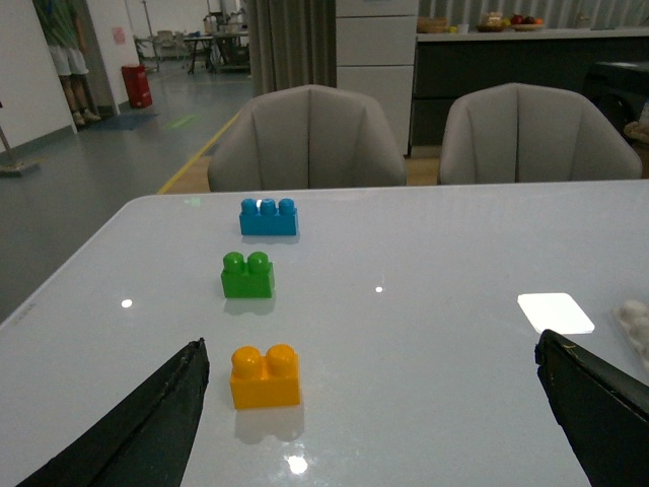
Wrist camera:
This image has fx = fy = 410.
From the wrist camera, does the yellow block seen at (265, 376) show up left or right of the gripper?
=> left
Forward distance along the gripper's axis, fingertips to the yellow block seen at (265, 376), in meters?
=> approx. 0.188 meters
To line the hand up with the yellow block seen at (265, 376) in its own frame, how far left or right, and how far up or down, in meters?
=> 0.063 meters to the left / 0.220 meters down
